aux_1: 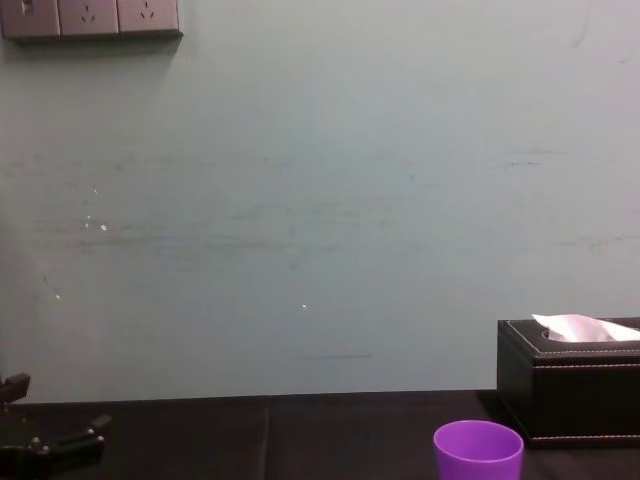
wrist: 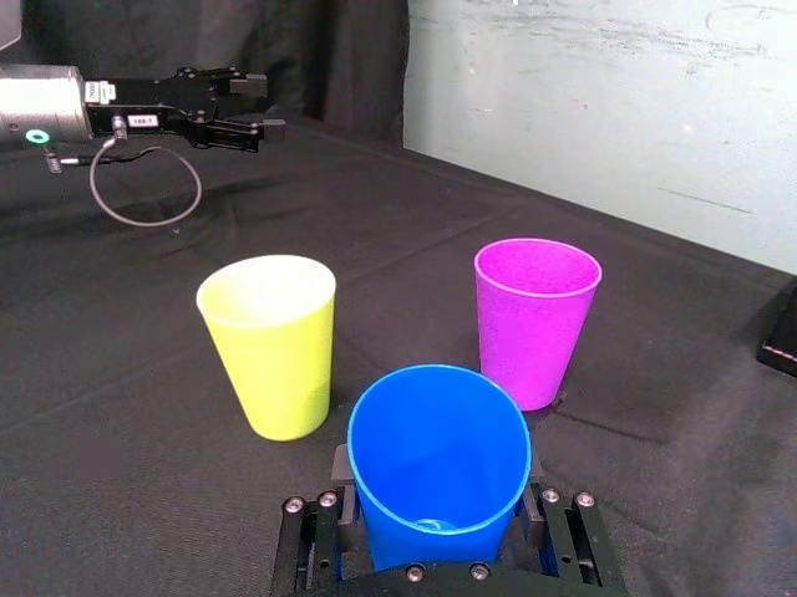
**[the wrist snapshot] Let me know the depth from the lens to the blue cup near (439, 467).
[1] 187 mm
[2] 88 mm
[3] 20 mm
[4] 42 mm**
[1]

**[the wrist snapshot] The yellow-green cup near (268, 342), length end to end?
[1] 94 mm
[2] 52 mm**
[1]

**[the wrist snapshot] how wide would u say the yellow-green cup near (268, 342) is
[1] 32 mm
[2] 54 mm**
[2]

